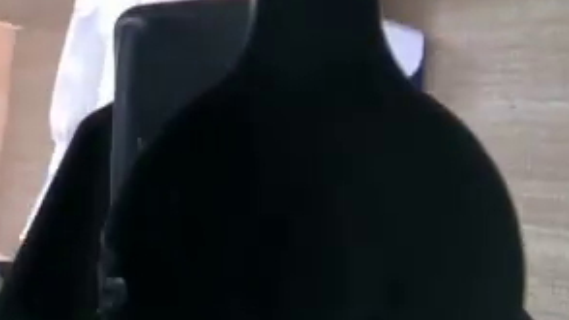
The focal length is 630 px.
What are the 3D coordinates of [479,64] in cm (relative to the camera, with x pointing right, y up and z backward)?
(12.0, 6.1, -43.2)

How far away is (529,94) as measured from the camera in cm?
40.9

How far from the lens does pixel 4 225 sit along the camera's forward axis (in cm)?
84.4

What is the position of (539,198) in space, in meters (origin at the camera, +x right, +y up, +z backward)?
(0.142, -0.022, -0.394)

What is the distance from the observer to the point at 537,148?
400mm

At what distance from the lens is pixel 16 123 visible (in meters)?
0.857

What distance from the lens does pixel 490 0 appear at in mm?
435

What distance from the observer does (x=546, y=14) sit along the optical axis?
0.412 metres

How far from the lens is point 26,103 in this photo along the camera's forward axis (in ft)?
2.774

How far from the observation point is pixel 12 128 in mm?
863

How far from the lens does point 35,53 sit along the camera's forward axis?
85.1 cm
